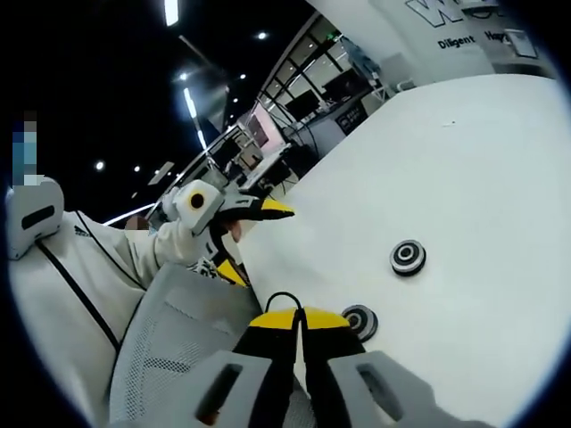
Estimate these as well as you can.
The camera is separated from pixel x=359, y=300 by 204mm.
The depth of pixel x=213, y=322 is 249mm.
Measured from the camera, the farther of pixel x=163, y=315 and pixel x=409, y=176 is pixel x=409, y=176.
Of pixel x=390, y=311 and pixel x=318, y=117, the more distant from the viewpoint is pixel x=318, y=117.
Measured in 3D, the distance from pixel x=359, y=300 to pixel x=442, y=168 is 260mm.
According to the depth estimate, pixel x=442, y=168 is 245mm from the camera.
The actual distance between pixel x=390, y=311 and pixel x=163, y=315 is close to 300mm.
